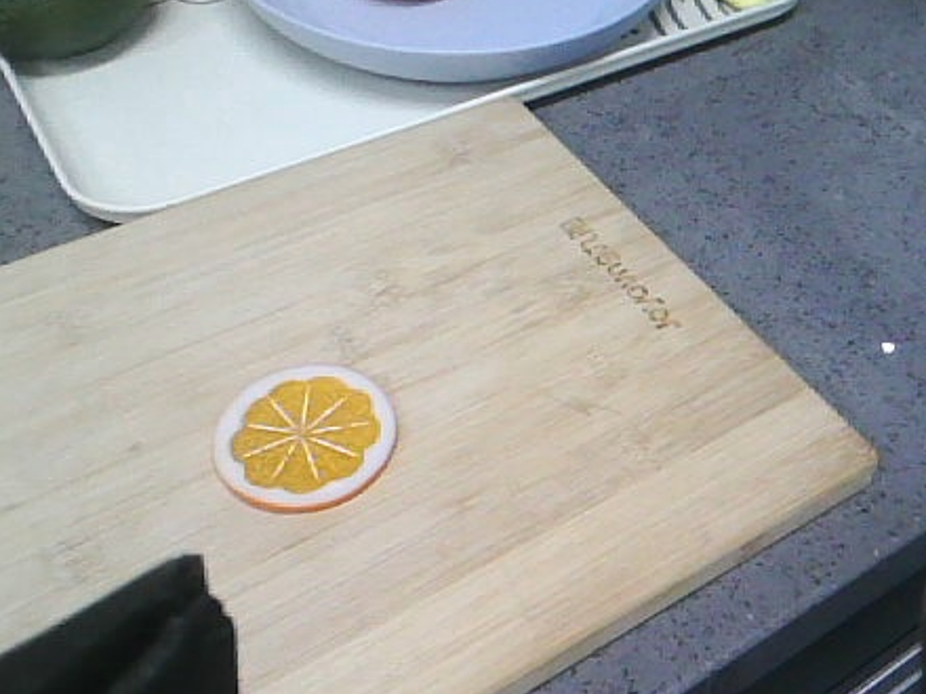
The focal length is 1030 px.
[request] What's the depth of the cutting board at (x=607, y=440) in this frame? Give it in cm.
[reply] Approx. 34.5 centimeters
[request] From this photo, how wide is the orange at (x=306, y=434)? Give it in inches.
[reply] Approx. 2.2 inches
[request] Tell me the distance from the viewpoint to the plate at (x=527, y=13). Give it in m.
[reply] Approx. 0.525 meters
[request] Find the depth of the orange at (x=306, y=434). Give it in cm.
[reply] Approx. 33.6 centimeters
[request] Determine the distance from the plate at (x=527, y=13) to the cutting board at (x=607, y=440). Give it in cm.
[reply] Approx. 28.1 centimeters
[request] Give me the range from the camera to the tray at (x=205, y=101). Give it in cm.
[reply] Approx. 47.0 centimeters
